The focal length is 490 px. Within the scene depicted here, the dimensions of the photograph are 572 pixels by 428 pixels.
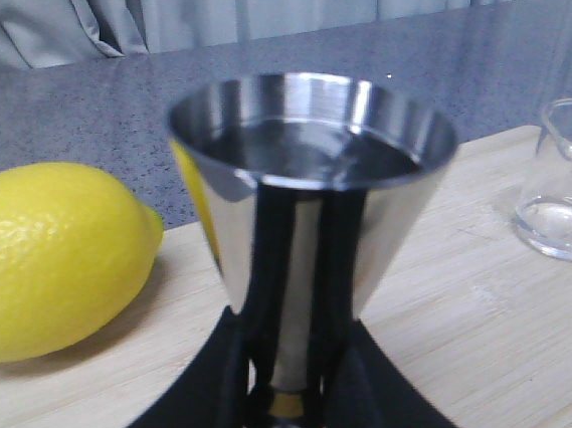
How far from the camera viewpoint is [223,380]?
79 mm

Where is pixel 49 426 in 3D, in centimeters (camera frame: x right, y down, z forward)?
(-7.6, 6.9, 16.4)

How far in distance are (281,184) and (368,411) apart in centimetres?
3.7

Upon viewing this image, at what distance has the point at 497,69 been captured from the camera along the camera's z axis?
0.482 metres

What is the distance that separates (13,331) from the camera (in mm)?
156

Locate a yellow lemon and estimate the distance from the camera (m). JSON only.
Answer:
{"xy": [54, 257], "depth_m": 0.156}

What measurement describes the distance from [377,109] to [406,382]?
0.162 ft

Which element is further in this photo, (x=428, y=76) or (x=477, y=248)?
(x=428, y=76)

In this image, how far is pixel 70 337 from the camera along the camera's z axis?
0.172 m

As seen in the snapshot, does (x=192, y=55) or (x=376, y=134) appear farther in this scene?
(x=192, y=55)

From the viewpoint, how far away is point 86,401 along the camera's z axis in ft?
0.564

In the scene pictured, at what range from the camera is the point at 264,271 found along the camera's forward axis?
7.5 centimetres

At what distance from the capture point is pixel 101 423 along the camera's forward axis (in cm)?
16.5

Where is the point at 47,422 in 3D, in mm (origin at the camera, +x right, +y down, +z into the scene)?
(-77, 68, 165)

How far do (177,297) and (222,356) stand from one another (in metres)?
0.131

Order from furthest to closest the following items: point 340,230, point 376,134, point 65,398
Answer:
point 65,398, point 376,134, point 340,230

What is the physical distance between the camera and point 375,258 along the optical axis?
7.4 centimetres

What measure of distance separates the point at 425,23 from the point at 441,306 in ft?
1.645
